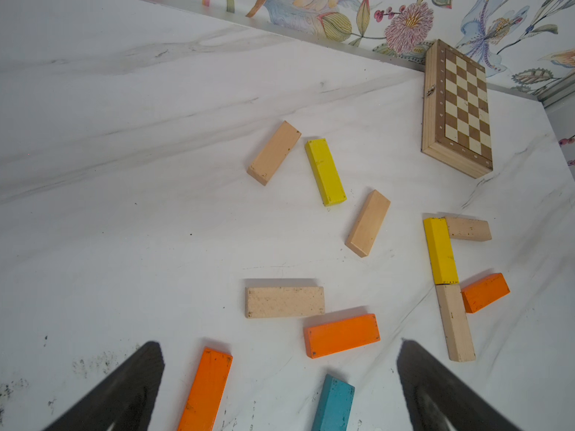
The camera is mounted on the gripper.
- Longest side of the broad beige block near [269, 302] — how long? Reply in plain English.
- Along its longest axis, the broad beige block near [269, 302] measures 8.8cm.
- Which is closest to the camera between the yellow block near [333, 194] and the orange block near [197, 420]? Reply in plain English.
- Out of the yellow block near [333, 194] and the orange block near [197, 420], closest to the camera is the orange block.
